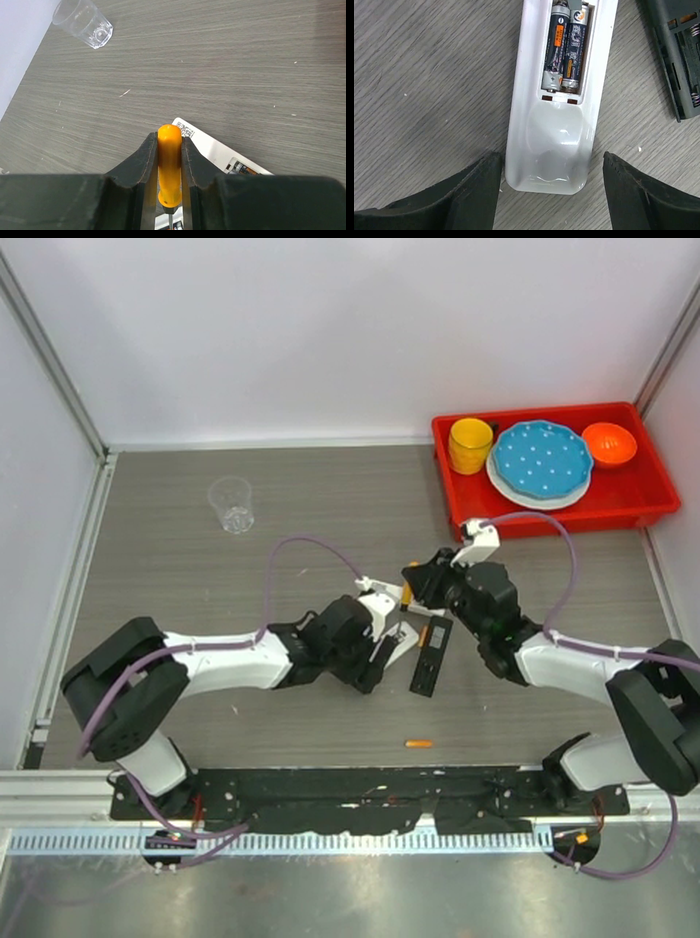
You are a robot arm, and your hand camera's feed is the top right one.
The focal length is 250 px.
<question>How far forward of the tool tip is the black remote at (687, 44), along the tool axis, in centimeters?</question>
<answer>Close to 4.9 cm.</answer>
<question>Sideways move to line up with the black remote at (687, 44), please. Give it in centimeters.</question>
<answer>Maybe 8.0 cm to the right.</answer>
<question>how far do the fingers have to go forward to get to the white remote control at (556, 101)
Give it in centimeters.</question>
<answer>Around 1.6 cm forward.</answer>
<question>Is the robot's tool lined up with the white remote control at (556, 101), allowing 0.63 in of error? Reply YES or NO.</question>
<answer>NO</answer>
